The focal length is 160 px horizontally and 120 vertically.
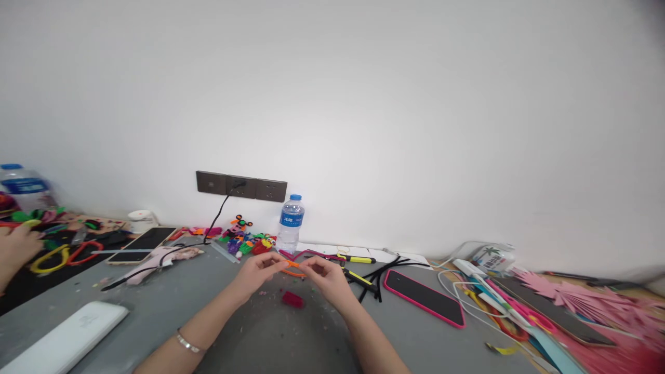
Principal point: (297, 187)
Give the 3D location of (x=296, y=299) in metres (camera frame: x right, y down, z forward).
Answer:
(-0.002, 0.302, 0.329)

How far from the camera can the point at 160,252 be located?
1.326ft

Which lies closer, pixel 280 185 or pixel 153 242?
pixel 280 185

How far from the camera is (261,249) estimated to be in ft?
1.47

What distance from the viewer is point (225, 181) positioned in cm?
45.9

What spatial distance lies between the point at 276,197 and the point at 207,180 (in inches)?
8.14

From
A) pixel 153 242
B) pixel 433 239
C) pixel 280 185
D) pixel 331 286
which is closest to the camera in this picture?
pixel 331 286

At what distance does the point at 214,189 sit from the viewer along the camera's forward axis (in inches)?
18.59

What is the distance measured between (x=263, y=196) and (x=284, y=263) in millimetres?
232

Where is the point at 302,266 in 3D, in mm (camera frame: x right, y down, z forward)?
(10, 205, 320)

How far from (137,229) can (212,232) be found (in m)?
0.23

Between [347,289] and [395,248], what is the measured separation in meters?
0.36

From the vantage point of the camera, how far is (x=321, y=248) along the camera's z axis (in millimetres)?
516

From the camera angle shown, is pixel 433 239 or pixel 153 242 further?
pixel 433 239

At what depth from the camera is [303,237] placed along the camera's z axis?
560 mm

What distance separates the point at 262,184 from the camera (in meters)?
0.45

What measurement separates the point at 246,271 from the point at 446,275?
1.843 feet

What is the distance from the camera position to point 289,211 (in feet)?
1.43

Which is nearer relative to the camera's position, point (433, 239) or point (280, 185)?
point (280, 185)

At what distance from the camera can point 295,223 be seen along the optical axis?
440mm

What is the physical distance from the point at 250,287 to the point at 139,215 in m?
0.49

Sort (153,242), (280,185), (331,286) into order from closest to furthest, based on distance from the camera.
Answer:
1. (331,286)
2. (280,185)
3. (153,242)

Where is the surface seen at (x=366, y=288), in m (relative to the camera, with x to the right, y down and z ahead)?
(0.163, 0.313, 0.381)
